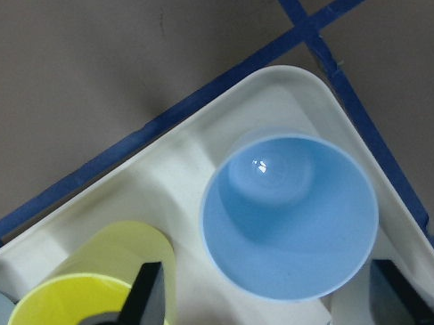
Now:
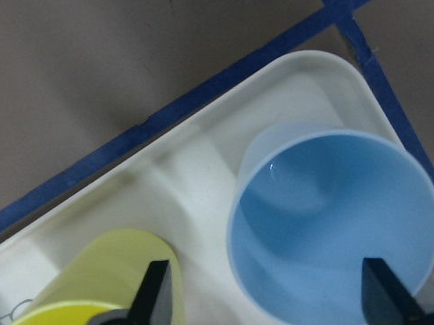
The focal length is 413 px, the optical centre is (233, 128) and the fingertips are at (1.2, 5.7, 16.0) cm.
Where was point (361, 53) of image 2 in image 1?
[328, 66]
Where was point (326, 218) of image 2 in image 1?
[296, 209]
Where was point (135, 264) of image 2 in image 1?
[134, 250]
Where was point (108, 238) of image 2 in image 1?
[111, 229]
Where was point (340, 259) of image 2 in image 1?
[306, 244]
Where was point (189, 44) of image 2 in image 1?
[178, 62]
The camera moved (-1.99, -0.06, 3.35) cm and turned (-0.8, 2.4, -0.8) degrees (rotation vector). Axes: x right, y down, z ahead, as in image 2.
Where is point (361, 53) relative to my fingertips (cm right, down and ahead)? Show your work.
Match in image 1: (328, 66)
Lens distortion: small
Without the rotation = (328, 66) rotated by (0.8, -2.4, 0.8) degrees = (311, 62)
Shift in x = 311 - 361 = -50 px
Pixels from centre = 311 - 233 = 78 px
Depth = (focal length * move right - pixels from centre * move ahead) / shift = (413 * (-1.99) - 78 * 3.35) / (-50) = (-821.87 - 261.3) / (-50) = -1083.17 / (-50) = 21.7 cm
Right of the camera = (x - centre x) * depth / focal length = (361 - 233) * 21.7 / 413 = 6.7 cm
Down from the camera = (y - centre y) * depth / focal length = (53 - 128) * 21.7 / 413 = -3.9 cm
From the fingertips = (right, down, depth) - fingertips = (6.7, -3.9, 21.7) - (1.2, 5.7, 16.0) = (5.5, -9.6, 5.7) cm
Between the fingers? no
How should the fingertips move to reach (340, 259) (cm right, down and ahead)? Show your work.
Match in image 1: (306, 244)
Lens distortion: small
Without the rotation = (306, 244) rotated by (0.8, -2.4, 0.8) degrees = (286, 238)
Shift in x = 286 - 340 = -54 px
Pixels from centre = 286 - 233 = 53 px
Depth = (focal length * move right - pixels from centre * move ahead) / shift = (413 * (-1.99) - 53 * 3.35) / (-54) = (-821.87 - 177.55) / (-54) = -999.42 / (-54) = 18.5 cm
Right of the camera = (x - centre x) * depth / focal length = (340 - 233) * 18.5 / 413 = 4.8 cm
Down from the camera = (y - centre y) * depth / focal length = (259 - 128) * 18.5 / 413 = 5.9 cm
From the fingertips = (right, down, depth) - fingertips = (4.8, 5.9, 18.5) - (1.2, 5.7, 16.0) = (3.6, 0.2, 2.5) cm
Between the fingers? no
